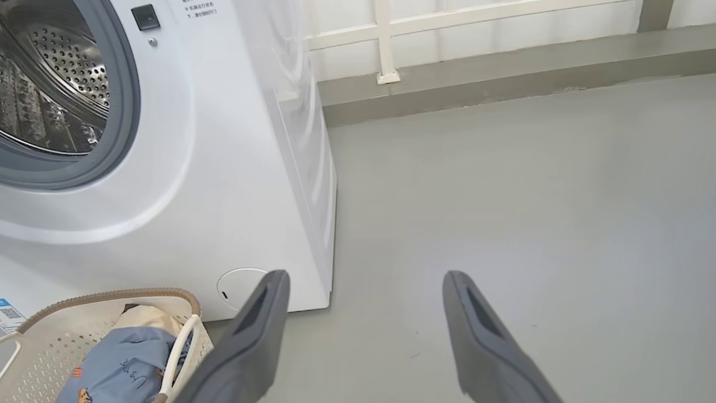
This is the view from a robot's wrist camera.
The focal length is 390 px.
Operator: Which is farther from the spot the photo was taken from, the point at [385, 141] or the point at [301, 356]? Reply in plain English.
Robot: The point at [385, 141] is deeper.
Operator: Could you tell me how far apart the point at [361, 83] and the point at [287, 108] really are? (in millimeters) No need to be exact. Reply in plain English.
Robot: Roughly 771 millimeters in a straight line.
Operator: Which is nearest the camera out of the point at [287, 108] and the point at [525, 47]? Reply in plain English.
Robot: That would be the point at [287, 108].
Operator: What's the distance to the point at [361, 83] from the camera position? (in millimeters) No need to be exact. Reply in plain English.
Robot: Approximately 1201 millimeters.
Operator: Of the two, the point at [461, 97] and the point at [598, 286], which one is farther back? Reply in plain English.
Robot: My answer is the point at [461, 97].
